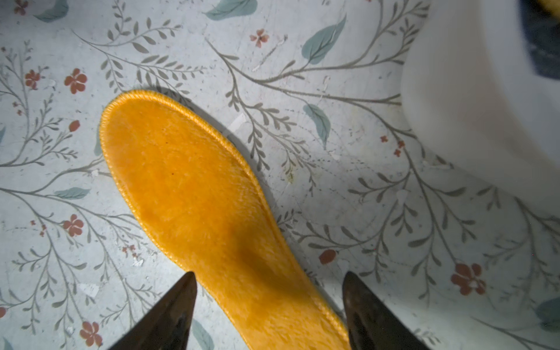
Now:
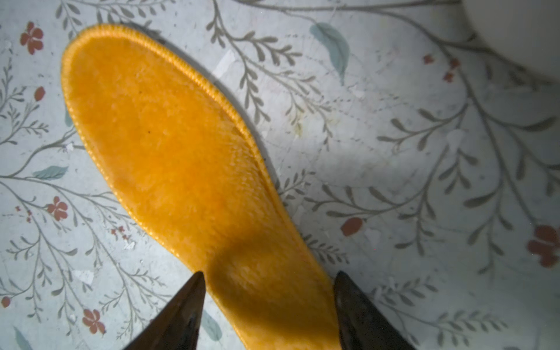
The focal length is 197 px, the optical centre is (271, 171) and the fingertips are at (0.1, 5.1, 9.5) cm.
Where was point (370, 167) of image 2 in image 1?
[342, 212]
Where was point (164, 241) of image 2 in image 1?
[183, 263]
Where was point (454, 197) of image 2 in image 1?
[401, 239]
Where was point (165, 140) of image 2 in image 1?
[185, 180]
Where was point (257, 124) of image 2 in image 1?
[259, 170]
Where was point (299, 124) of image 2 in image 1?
[291, 174]
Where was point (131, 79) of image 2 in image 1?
[159, 132]
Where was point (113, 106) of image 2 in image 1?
[143, 152]
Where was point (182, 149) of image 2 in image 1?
[199, 188]
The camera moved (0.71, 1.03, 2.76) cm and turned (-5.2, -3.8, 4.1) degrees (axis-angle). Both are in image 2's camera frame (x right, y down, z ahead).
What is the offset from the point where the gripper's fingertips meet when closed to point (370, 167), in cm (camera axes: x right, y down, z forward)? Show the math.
Match in image 1: (342, 212)
Lens distortion: small, but non-square pixels can throw off triangulation
Depth: about 9.0 cm
Right of the camera = (x - centre x) * depth / focal length = (370 - 271) * 9.0 / 197 = 4.5 cm
Down from the camera = (y - centre y) * depth / focal length = (167 - 171) * 9.0 / 197 = -0.2 cm
From the fingertips = (right, down, depth) - fingertips = (4.5, -0.2, 9.0) - (0.1, 5.1, 9.5) = (4.4, -5.3, -0.5) cm
Is that point where the fingertips would close? no
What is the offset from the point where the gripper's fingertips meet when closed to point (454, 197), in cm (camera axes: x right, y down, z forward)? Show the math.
Match in image 1: (401, 239)
Lens distortion: small
Corrected for the turn = (401, 239) rotated by (5.2, 3.8, -4.1) degrees = (421, 212)
Shift in x = 421 - 454 = -33 px
Pixels from centre = 421 - 271 = 150 px
Depth = (focal length * move right - pixels from centre * move ahead) / shift = (197 * 0.71 - 150 * 2.76) / (-33) = (139.87 - 414) / (-33) = -274.13 / (-33) = 8.3 cm
Right of the camera = (x - centre x) * depth / focal length = (454 - 271) * 8.3 / 197 = 7.7 cm
Down from the camera = (y - centre y) * depth / focal length = (197 - 171) * 8.3 / 197 = 1.1 cm
From the fingertips = (right, down, depth) - fingertips = (7.7, 1.1, 8.3) - (0.1, 5.1, 9.5) = (7.6, -4.0, -1.2) cm
Is that point where the fingertips would close? no
